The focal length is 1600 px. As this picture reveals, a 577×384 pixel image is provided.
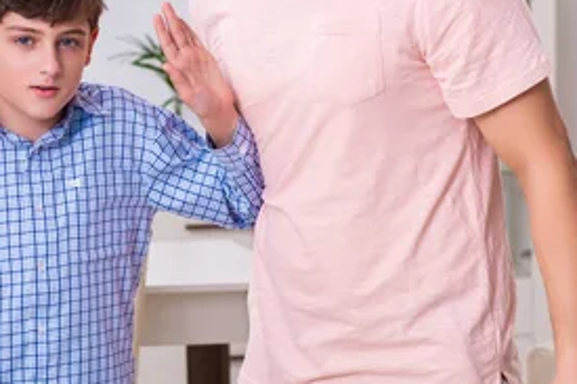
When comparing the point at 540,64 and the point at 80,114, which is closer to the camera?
the point at 540,64

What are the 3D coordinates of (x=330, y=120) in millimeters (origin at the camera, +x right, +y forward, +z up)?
(45, 1711, 76)

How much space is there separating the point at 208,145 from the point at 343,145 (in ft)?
0.86

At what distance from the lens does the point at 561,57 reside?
5752 millimetres

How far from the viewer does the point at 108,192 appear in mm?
1966

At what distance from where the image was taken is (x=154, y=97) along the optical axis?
17.4 ft

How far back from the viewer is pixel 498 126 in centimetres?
168

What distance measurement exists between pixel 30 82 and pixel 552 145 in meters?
0.63

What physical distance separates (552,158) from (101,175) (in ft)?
1.91

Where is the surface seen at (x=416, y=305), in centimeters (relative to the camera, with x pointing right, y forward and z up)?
(13, 171, -12)

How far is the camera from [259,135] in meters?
1.81

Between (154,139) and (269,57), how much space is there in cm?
29

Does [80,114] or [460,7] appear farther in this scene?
[80,114]

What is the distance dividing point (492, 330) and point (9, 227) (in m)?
0.60

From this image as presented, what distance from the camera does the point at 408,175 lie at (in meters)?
1.71

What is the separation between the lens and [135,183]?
6.54ft

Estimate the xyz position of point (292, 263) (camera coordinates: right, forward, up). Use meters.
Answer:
(0.00, 1.76, -0.08)

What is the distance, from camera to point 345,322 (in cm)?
174

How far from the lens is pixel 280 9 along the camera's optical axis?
175 cm

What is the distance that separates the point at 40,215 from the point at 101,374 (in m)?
0.21
